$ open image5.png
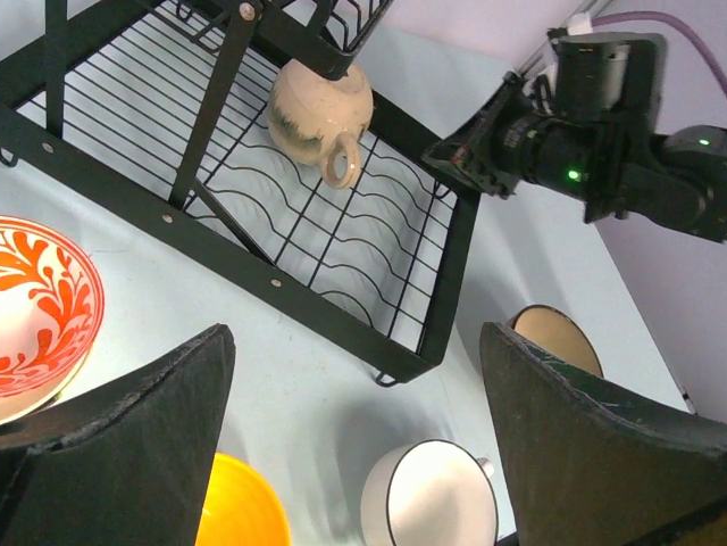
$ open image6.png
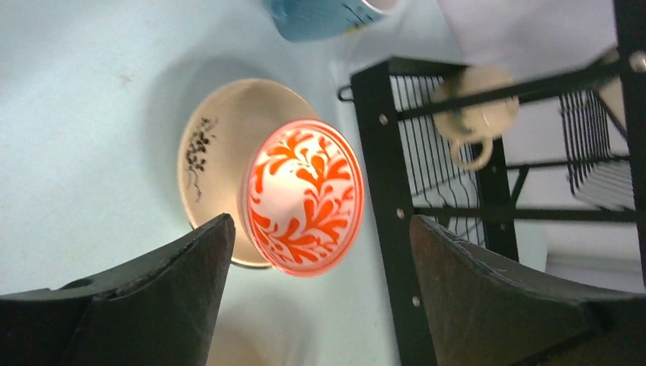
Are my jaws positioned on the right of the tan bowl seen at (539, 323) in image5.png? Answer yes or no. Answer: no
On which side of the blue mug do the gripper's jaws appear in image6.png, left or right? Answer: right
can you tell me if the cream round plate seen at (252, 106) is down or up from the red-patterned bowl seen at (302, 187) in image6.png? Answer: up
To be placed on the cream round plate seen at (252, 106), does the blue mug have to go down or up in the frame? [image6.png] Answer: down
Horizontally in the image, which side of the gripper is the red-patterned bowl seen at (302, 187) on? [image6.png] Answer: left
